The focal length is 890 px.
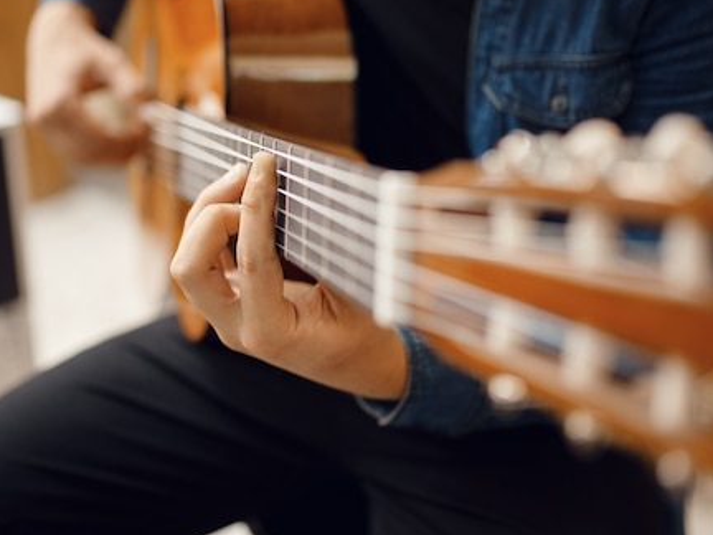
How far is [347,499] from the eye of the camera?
0.85m

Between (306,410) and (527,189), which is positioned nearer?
(527,189)

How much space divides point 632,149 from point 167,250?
819 millimetres

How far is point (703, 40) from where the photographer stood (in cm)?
74

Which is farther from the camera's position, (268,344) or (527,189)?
(268,344)

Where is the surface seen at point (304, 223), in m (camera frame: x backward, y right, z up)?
(-0.56, -0.03, 0.03)

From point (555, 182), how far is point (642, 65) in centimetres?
46

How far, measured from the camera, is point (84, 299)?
2141mm

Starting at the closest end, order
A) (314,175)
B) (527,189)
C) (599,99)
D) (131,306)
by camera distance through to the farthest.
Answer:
(527,189) < (314,175) < (599,99) < (131,306)

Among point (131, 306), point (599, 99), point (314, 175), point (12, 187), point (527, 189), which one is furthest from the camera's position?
point (131, 306)

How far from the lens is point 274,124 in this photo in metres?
0.86

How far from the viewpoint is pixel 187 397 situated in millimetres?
863

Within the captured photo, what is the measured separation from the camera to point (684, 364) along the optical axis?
0.35 meters

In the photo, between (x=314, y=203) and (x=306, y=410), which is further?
(x=306, y=410)

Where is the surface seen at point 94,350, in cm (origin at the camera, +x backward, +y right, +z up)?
(-92, -27, -9)

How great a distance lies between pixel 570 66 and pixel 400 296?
0.42 m

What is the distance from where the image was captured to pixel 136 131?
1.08 meters

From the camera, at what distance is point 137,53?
4.10ft

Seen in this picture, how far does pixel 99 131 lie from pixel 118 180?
168cm

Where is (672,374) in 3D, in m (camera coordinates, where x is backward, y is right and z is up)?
(-0.35, 0.12, -0.04)

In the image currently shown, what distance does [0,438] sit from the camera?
83cm

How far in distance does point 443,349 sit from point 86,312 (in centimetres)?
177

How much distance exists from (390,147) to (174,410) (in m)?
0.37
